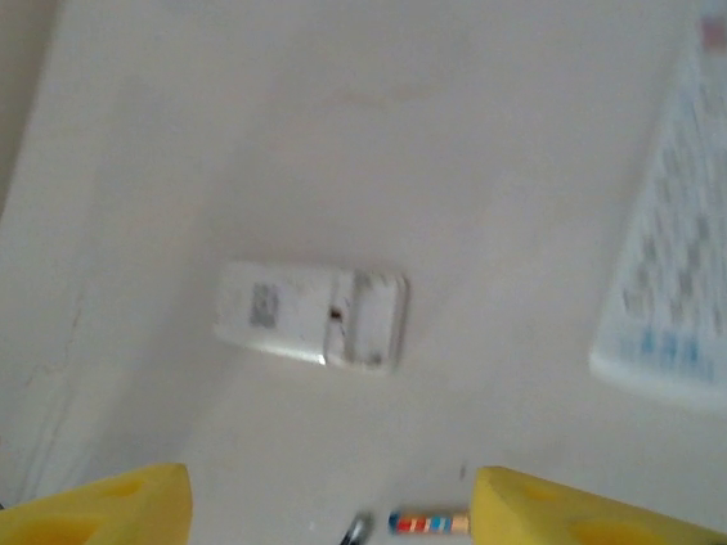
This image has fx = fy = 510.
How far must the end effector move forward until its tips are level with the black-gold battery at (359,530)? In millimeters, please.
Estimated 113 millimeters.

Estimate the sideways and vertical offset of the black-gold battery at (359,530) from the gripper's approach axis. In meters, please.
The gripper should go 0.016 meters right and 0.148 meters down.

